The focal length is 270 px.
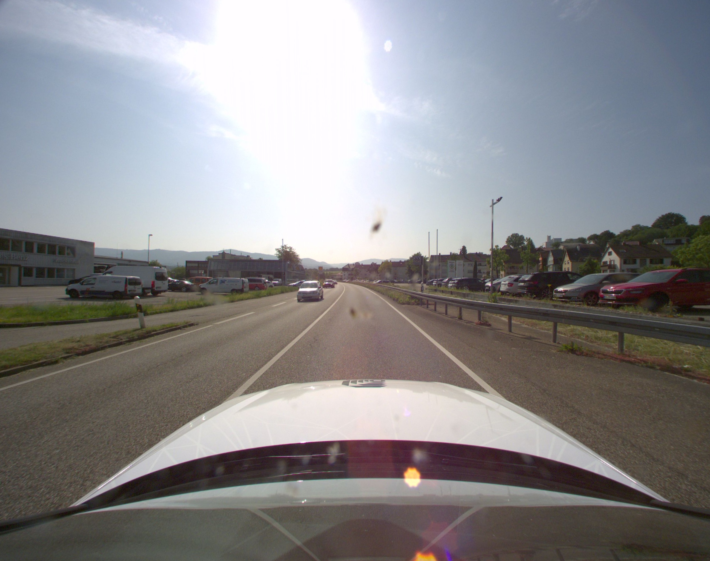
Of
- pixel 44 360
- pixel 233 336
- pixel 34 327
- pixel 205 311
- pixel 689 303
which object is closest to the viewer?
pixel 44 360

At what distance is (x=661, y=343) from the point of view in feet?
19.4

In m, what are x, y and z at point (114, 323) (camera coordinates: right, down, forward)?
(-9.79, 1.77, 10.62)

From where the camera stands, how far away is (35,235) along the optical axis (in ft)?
110

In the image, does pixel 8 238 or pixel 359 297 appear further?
pixel 8 238

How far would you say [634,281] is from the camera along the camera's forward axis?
992cm

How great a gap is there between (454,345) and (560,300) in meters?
9.19

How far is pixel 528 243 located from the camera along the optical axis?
2837 inches

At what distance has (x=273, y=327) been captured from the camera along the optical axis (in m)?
8.81

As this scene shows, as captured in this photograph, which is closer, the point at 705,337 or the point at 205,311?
the point at 705,337

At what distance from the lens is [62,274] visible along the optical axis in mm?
37210

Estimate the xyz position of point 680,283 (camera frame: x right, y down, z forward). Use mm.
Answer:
(11035, 172, 9147)

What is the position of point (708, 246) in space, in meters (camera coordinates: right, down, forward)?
(62.11, -5.69, 47.33)

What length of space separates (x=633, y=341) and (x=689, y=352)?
1225 millimetres

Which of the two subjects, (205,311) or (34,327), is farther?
(205,311)

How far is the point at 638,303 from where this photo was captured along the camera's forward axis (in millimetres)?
9246

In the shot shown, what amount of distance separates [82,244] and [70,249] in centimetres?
146

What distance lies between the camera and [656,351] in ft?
18.3

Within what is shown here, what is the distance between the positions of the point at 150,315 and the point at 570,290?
20091 millimetres

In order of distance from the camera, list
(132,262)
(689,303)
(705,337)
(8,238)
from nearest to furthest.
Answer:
1. (705,337)
2. (689,303)
3. (8,238)
4. (132,262)

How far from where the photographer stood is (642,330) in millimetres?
4921

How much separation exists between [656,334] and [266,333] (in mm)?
8620

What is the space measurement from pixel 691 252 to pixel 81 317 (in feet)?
264
